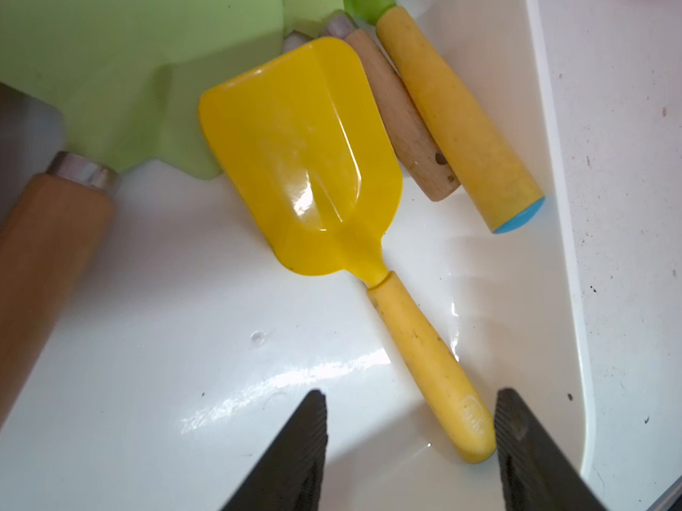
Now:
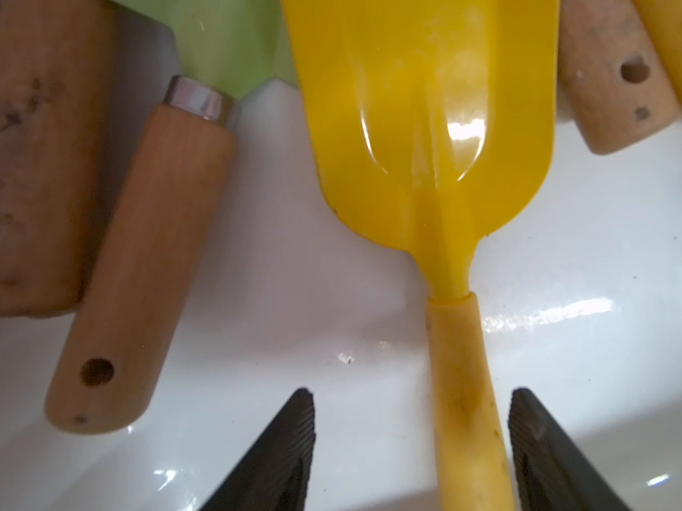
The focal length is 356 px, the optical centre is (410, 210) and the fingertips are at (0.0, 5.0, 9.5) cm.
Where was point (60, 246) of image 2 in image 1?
out of view
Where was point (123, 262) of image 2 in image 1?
out of view
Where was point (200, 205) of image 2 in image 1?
[79, 262]
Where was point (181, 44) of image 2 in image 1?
[70, 126]
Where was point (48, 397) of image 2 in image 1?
out of view
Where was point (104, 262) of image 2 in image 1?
out of view
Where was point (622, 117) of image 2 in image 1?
[442, 182]
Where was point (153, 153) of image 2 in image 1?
[37, 217]
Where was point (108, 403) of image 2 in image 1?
out of view
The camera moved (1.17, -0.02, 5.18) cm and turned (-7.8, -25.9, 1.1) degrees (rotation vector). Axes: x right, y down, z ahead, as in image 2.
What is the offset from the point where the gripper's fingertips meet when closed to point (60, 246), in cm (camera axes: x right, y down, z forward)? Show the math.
Same point in image 1: out of view, so can't triangulate
Depth ~ 8.5 cm
Right of the camera = (x - centre x) * depth / focal length = (60 - 410) * 8.5 / 356 = -8.4 cm
Down from the camera = (y - centre y) * depth / focal length = (246 - 210) * 8.5 / 356 = 0.9 cm
From the fingertips = (right, down, depth) - fingertips = (-8.4, 0.9, 8.5) - (0.0, 5.0, 9.5) = (-8.4, -4.1, -1.0) cm
Between the fingers? no
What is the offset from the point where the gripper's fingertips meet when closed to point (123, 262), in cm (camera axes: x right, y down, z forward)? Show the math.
Same point in image 1: out of view, so can't triangulate
Depth ~ 8.9 cm
Right of the camera = (x - centre x) * depth / focal length = (123 - 410) * 8.9 / 356 = -7.2 cm
Down from the camera = (y - centre y) * depth / focal length = (262 - 210) * 8.9 / 356 = 1.3 cm
From the fingertips = (right, down, depth) - fingertips = (-7.2, 1.3, 8.9) - (0.0, 5.0, 9.5) = (-7.2, -3.7, -0.6) cm
Between the fingers? no
